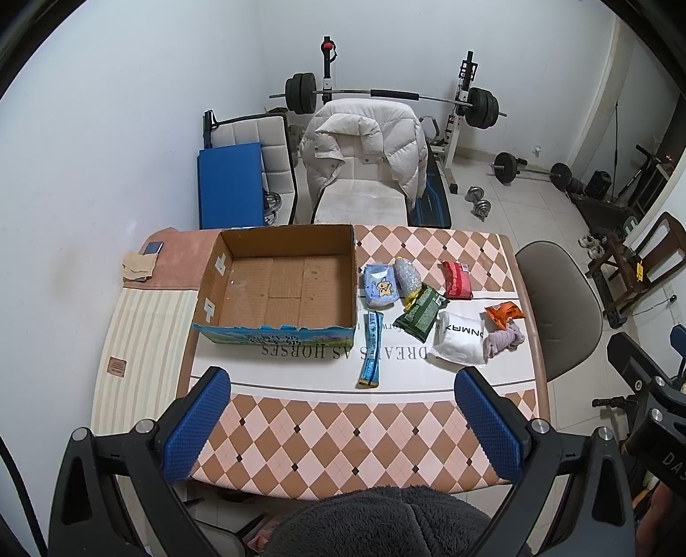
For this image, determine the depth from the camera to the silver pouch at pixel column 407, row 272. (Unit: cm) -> 64.0 cm.
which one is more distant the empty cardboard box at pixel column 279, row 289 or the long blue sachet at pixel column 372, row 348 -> The empty cardboard box.
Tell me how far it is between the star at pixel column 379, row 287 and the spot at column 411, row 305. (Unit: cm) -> 8.5 cm.
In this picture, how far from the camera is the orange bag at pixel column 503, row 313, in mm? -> 546 mm.
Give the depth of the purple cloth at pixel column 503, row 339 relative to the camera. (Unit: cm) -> 53.1 cm.
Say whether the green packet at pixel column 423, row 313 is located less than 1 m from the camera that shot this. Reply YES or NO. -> YES.
